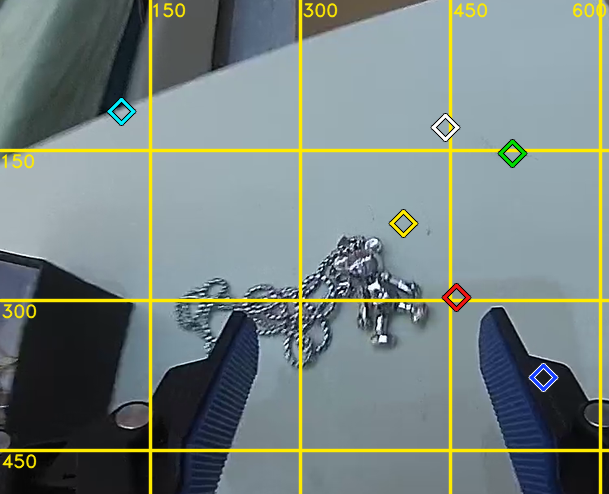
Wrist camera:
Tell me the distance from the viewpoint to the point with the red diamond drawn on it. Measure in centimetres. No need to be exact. 17 cm
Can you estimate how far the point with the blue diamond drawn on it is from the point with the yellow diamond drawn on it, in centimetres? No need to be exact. 11 cm
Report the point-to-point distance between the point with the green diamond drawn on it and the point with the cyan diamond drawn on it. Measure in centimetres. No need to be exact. 24 cm
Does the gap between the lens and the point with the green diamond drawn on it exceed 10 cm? yep
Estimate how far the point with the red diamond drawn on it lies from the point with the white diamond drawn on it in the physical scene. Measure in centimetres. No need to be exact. 7 cm
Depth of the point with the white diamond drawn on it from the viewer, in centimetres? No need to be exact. 20 cm
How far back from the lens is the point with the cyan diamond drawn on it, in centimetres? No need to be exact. 30 cm
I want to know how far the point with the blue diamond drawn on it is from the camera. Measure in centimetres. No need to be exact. 9 cm
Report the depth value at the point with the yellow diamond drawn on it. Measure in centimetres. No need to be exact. 19 cm
